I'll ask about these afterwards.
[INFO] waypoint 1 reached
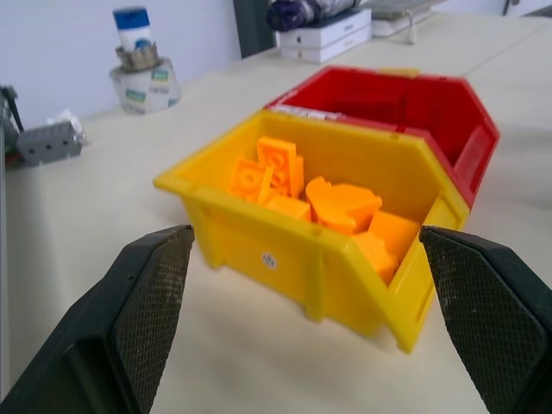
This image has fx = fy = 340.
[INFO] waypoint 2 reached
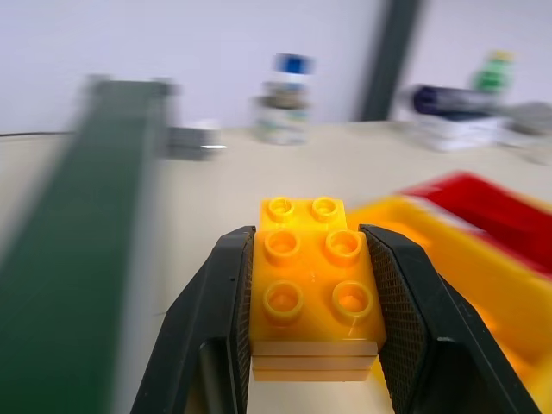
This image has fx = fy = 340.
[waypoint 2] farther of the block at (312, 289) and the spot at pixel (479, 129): spot at pixel (479, 129)
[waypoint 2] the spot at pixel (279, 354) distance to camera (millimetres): 82
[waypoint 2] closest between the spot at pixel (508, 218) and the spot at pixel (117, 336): spot at pixel (117, 336)
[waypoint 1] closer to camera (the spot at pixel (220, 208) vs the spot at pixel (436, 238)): spot at pixel (436, 238)
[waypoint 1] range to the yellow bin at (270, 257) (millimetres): 203
